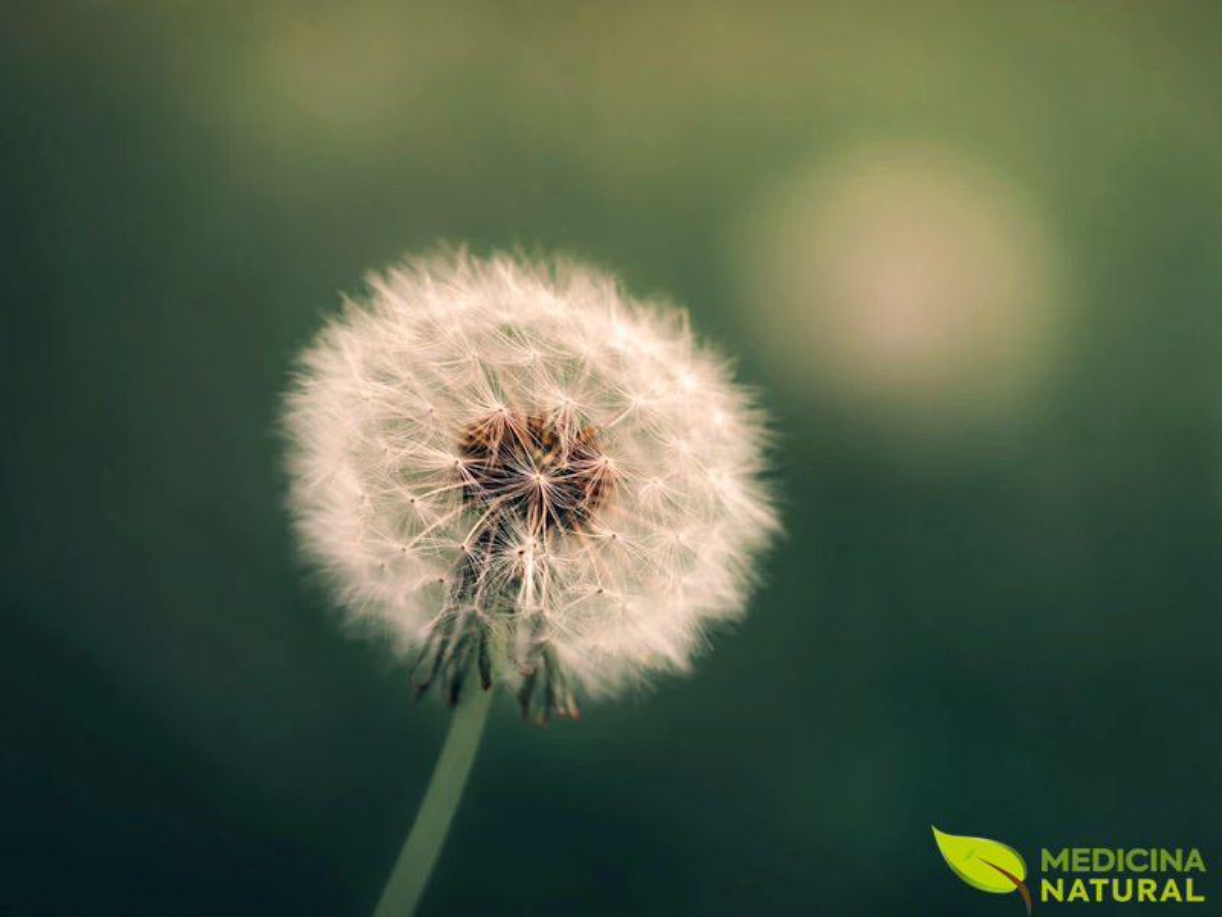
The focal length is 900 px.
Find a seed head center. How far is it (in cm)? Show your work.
Location: (533, 471)
Endpoints: (460, 448), (608, 491)
Span in pixels = √((608 − 460)² + (491 − 448)²) = 154 px
True span ≈ 1.3 cm
Depth = focal length × true span / span in pixels = 900 × 1.3 / 154 = 7.6 cm
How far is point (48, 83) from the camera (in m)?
0.102
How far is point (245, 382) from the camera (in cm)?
10.6
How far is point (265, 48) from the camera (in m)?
0.110
